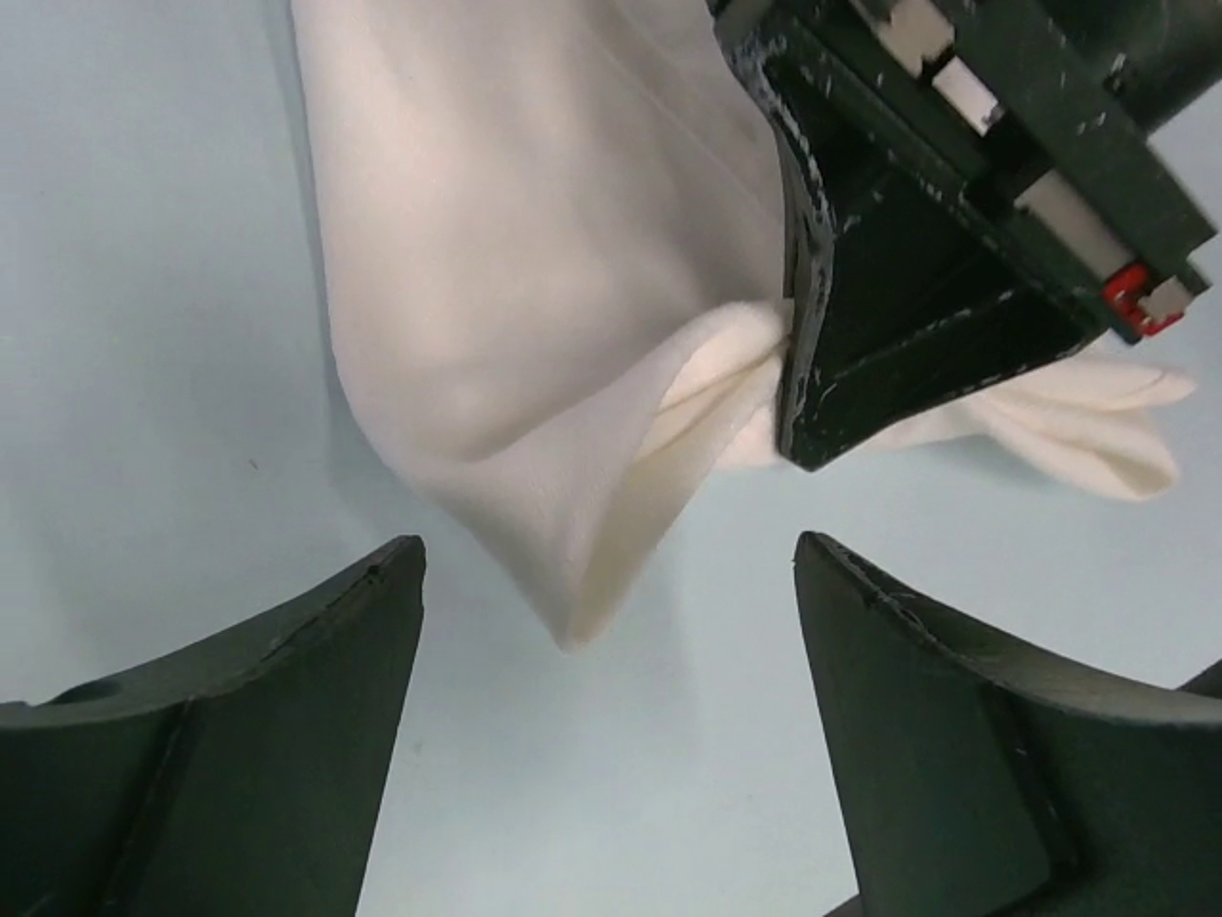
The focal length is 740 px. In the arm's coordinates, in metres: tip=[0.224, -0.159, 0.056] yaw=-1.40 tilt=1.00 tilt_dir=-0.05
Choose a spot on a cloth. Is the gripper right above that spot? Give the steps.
Cloth: pixel (548, 182)
Where the gripper would land: (553, 541)
Error right in the image ≈ -0.003 m
Error up in the image ≈ 0.094 m
Image right, in the arm's axes = (cos(yaw), sin(yaw)) = (cos(-1.40), sin(-1.40)) = (0.170, -0.985)
Image up, in the arm's axes = (-sin(yaw), cos(yaw)) = (0.985, 0.170)
Move = error right · image right + error up · image up = -0.003 · (0.170, -0.985) + 0.094 · (0.985, 0.170) = (0.092, 0.019) m
New position = tip + move = (0.224, -0.159) + (0.092, 0.019) = (0.316, -0.140) m
Length of the move = √(0.092² + 0.019²) = 0.094 m
Lined up (within 0.02 m)? 0.094 ≥ 0.02, so no
